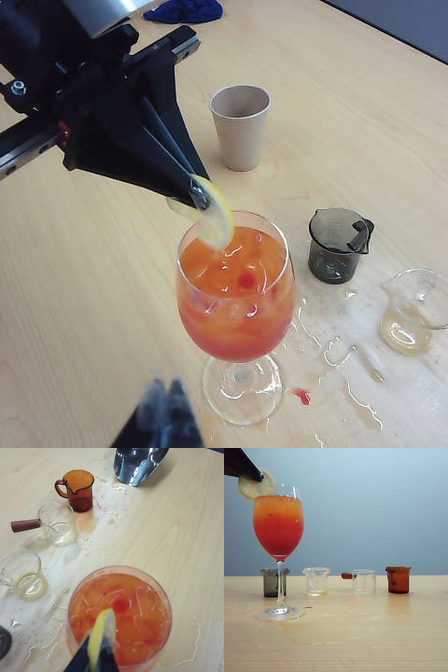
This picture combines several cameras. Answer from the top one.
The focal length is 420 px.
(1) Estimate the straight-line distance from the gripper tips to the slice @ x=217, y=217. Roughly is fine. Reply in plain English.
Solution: The slice @ x=217, y=217 is located 153 mm from the end effector's fingertips.
